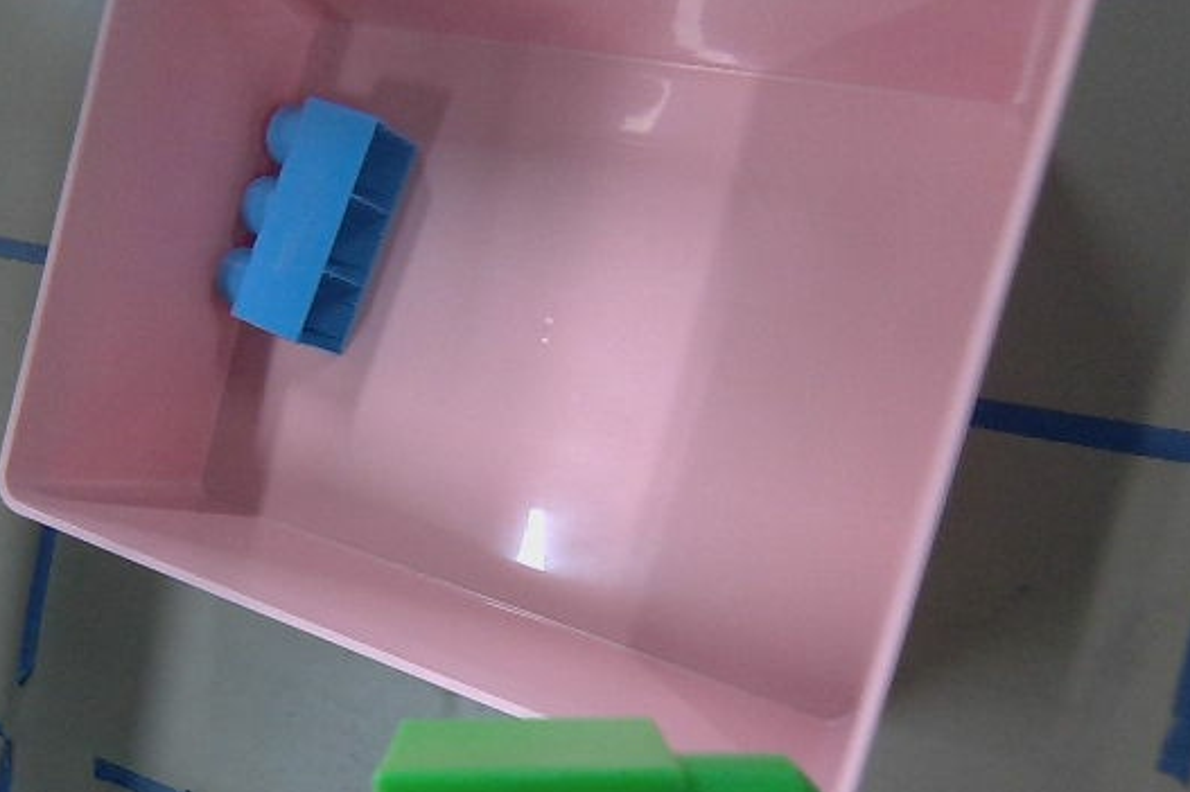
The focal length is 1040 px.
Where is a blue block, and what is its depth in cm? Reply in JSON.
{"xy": [319, 215], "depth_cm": 42.4}
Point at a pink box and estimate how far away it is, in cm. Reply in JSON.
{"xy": [619, 461], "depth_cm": 40.7}
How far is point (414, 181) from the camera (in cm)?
44.4
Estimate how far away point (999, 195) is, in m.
0.355
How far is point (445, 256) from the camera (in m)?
0.438
